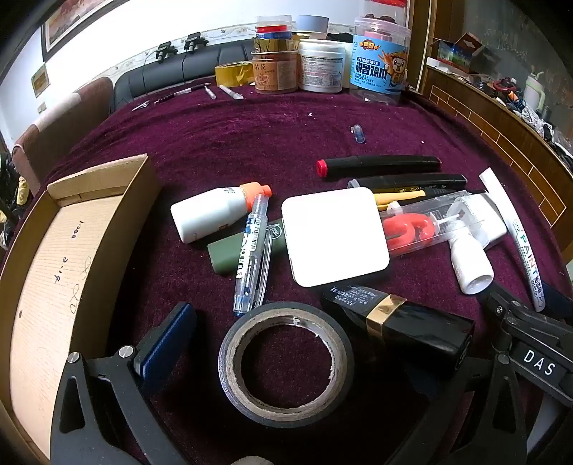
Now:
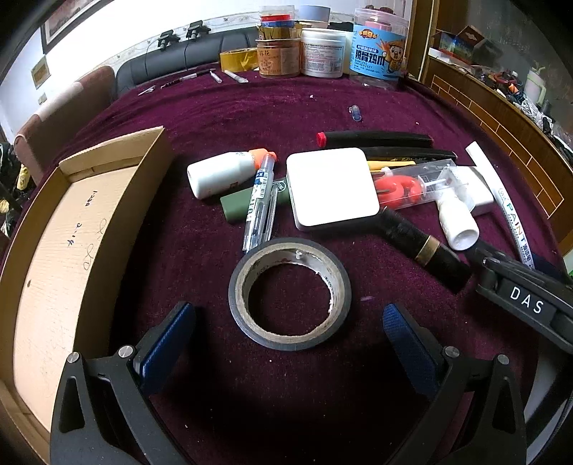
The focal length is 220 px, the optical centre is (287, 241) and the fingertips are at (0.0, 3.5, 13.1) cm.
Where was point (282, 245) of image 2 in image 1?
[277, 311]
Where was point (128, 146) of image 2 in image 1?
[112, 175]
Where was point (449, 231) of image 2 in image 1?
[462, 276]
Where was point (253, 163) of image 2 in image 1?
[244, 201]
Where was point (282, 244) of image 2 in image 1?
[277, 310]
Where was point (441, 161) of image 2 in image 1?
[454, 193]
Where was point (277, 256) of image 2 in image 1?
[271, 320]
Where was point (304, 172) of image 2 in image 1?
[303, 219]
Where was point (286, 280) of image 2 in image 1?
[283, 342]
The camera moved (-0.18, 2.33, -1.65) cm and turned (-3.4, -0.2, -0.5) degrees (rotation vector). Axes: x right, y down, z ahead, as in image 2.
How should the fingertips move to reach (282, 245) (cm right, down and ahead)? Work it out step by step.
Match in image 1: (277, 311)
Lens distortion: small
Corrected for the turn = (277, 311) rotated by (3.4, 0.2, 0.5) degrees = (277, 297)
Shift in y = 297 − 245 = 52 px
Pixels from centre = 297 − 241 = 56 px
Depth = (focal length × move down − pixels from centre × move ahead) ÷ shift = (220 × 2.33 − 56 × (-1.65)) ÷ 52 = (512.6 − (-92.4)) ÷ 52 = 605 ÷ 52 = 11.6 cm
Right of the camera = (x − centre x) × depth ÷ focal length = (282 − 287) × 11.6 ÷ 220 = -0.3 cm
Down from the camera = (y − centre y) × depth ÷ focal length = (245 − 241) × 11.6 ÷ 220 = 0.2 cm
From the fingertips = (right, down, depth) − fingertips = (-0.3, 0.2, 11.6) − (0.0, 3.5, 13.1) = (-0.3, -3.3, -1.5) cm
Between the fingers? no
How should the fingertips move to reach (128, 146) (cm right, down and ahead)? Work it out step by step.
Match in image 1: (112, 175)
Lens distortion: too large to triangulate
Estimated depth ≈ 15.5 cm
Right of the camera ≈ -15.2 cm
Down from the camera ≈ -9.1 cm
From the fingertips = (right, down, depth) − fingertips = (-15.2, -9.1, 15.5) − (0.0, 3.5, 13.1) = (-15.2, -12.6, 2.4) cm
Between the fingers? no
